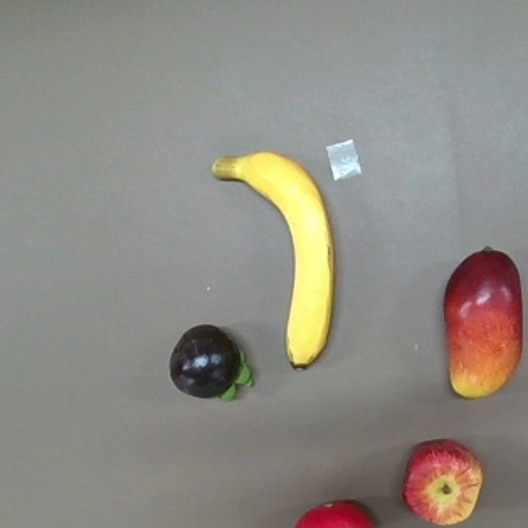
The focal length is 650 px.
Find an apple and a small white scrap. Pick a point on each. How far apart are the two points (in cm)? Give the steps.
Apple: pixel (444, 475), depth ≈ 53.1 cm
Small white scrap: pixel (343, 155), depth ≈ 55.3 cm
Offset across the image ≈ 27.9 cm
Depth offset = 55.3 - 53.1 = 2.2 cm
Distance = √(offset across the image² + depth offset²) = √(27.9² + 2.2²) = 28.0 cm
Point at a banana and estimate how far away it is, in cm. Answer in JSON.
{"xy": [283, 184], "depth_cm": 53.2}
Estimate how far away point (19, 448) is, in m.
0.62
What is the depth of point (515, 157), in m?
0.54
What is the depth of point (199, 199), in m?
0.57
